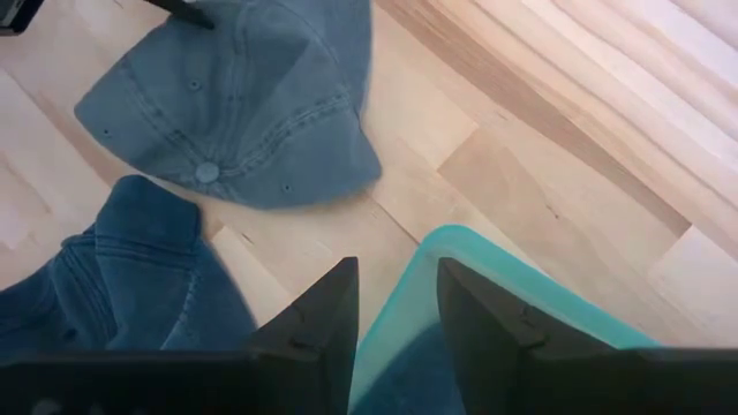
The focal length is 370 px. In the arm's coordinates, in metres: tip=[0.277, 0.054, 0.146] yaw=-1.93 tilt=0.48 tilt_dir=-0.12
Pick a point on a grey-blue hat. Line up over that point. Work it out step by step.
Grey-blue hat: at (224, 105)
Where the gripper would land: (409, 260)
Error right in the image ~ -0.118 m
Error up in the image ~ 0.101 m
Image right, in the arm's axes = (cos(yaw), sin(yaw)) = (cos(-1.93), sin(-1.93)) = (-0.352, -0.936)
Image up, in the arm's axes = (-sin(yaw), cos(yaw)) = (0.936, -0.352)
Move = error right * image right + error up * image up = -0.118 * (-0.352, -0.936) + 0.101 * (0.936, -0.352) = (0.136, 0.075) m
New position = tip + move = (0.277, 0.054) + (0.136, 0.075) = (0.413, 0.129) m
Length of the move = sqrt(0.136**2 + 0.075**2) = 0.155 m
Already lined up (within 0.02 m)? 0.155 >= 0.02, so no
